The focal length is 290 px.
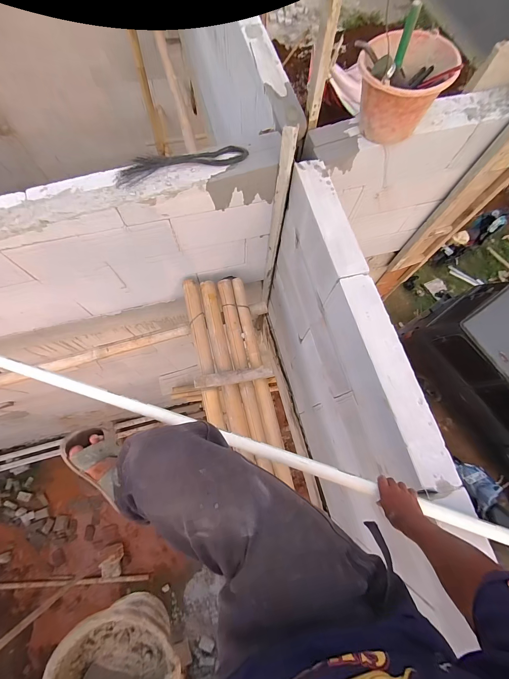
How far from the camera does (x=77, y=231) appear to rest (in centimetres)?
107.2

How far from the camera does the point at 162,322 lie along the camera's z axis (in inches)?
76.08

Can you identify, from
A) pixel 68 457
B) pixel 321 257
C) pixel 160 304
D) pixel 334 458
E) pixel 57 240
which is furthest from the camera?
pixel 160 304

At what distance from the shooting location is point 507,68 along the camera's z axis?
42.67 inches

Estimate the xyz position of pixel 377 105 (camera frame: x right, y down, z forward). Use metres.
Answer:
(0.389, -0.736, 0.930)

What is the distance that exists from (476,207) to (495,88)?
0.576 meters

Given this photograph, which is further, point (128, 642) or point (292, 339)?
point (292, 339)

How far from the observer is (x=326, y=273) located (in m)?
0.981

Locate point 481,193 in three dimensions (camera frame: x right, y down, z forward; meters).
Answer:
(1.152, -0.741, 1.498)

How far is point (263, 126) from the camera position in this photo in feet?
4.068

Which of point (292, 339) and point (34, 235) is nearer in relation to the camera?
point (34, 235)

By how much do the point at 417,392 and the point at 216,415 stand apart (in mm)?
850

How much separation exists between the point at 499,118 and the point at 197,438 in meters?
1.528

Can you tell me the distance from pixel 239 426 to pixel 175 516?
0.999 metres

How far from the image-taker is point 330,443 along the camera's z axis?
1.369 metres

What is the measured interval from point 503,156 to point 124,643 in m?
2.087

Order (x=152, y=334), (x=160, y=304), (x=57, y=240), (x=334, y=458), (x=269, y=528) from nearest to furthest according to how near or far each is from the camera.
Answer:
(x=269, y=528) < (x=57, y=240) < (x=334, y=458) < (x=152, y=334) < (x=160, y=304)

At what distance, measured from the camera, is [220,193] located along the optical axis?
1071 millimetres

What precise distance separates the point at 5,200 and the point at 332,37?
1162 mm

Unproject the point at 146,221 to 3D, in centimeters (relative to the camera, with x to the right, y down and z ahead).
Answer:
(-40.3, -44.1, 110.6)

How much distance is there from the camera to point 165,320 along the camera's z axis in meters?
1.924

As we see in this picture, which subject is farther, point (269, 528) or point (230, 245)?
point (230, 245)

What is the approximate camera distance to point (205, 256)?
4.723 ft
